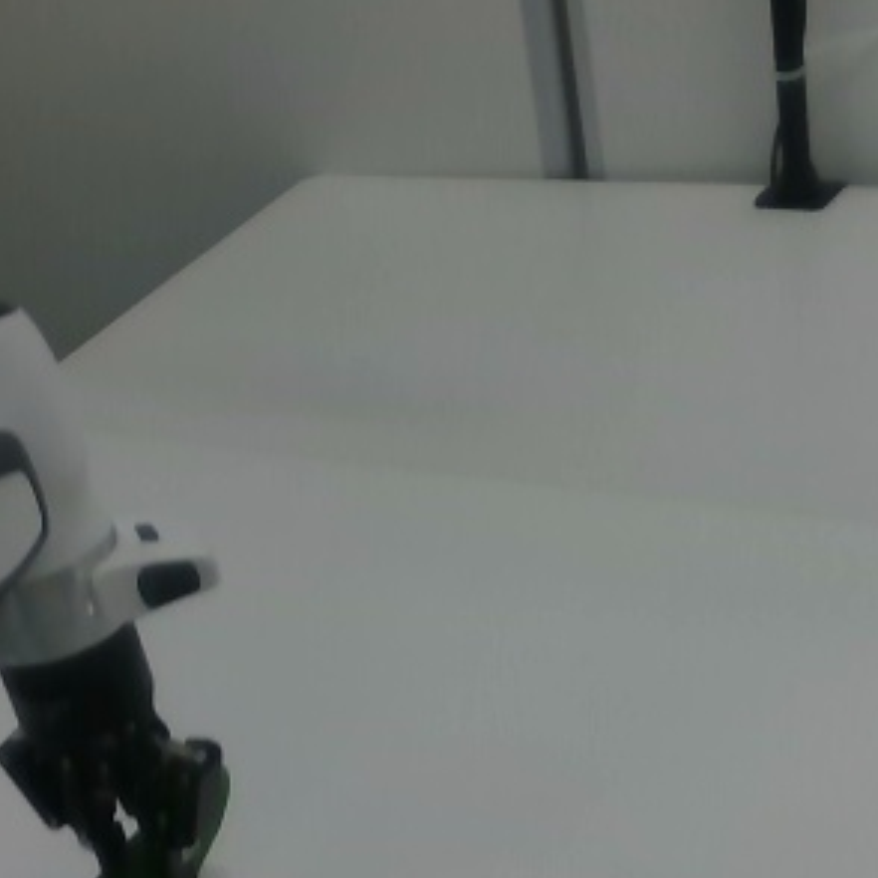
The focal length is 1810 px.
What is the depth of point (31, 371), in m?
0.861
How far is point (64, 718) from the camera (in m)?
0.933
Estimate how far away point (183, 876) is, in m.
1.008
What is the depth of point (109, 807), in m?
1.027
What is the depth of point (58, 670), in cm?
92.4
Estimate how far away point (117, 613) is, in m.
0.916
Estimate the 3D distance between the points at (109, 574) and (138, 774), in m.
0.125
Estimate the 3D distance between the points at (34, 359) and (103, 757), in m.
0.226
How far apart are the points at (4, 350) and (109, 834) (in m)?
0.311
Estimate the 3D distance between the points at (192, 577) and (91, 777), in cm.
13.9
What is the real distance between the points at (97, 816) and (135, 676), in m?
0.116
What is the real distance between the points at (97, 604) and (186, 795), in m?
0.121
